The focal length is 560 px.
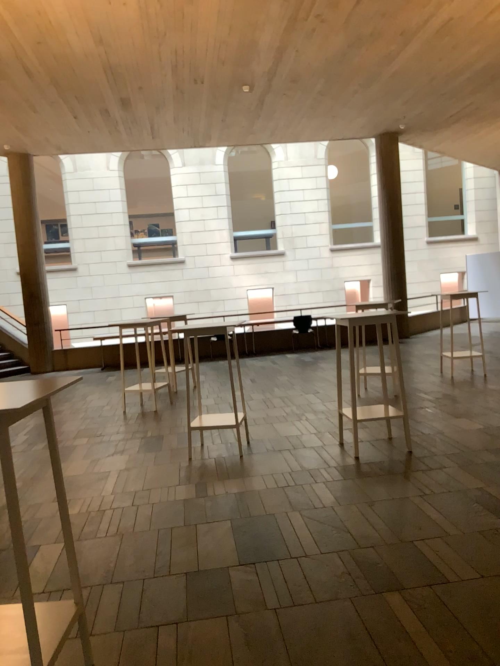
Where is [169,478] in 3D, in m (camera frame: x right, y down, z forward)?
(-0.65, 1.18, 4.45)

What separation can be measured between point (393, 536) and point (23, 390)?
2.22 m

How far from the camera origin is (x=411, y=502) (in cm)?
359

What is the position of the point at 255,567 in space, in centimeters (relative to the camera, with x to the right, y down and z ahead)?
(2, 124, 293)

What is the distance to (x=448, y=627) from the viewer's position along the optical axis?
7.60 feet

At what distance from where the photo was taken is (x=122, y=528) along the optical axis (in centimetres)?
357

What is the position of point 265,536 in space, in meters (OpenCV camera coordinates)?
(0.09, 1.21, 3.29)

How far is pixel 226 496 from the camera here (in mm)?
3951

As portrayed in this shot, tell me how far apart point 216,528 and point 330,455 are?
151 cm

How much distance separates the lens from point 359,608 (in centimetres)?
249

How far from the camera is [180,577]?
288 centimetres

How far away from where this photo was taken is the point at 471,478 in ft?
12.7

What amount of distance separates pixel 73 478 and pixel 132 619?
2235mm

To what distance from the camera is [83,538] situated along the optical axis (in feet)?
11.3

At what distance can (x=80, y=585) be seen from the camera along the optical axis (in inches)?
112
